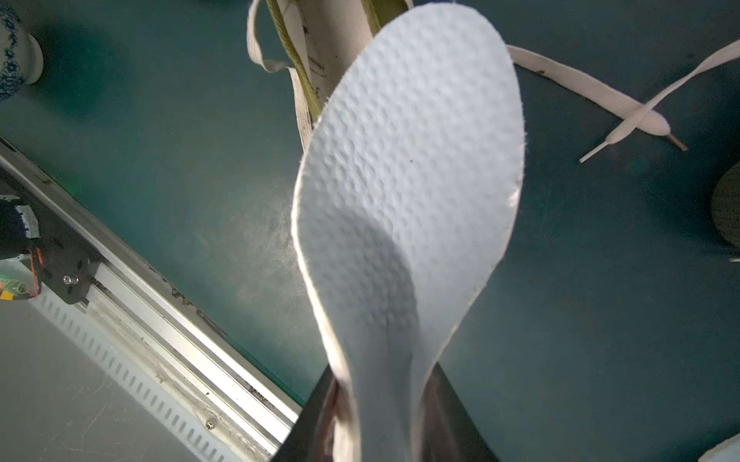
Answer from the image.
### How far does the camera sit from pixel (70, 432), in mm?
335

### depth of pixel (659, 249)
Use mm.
197

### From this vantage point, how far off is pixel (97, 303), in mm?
304

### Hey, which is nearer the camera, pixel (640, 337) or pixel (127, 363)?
pixel (640, 337)

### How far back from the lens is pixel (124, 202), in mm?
286

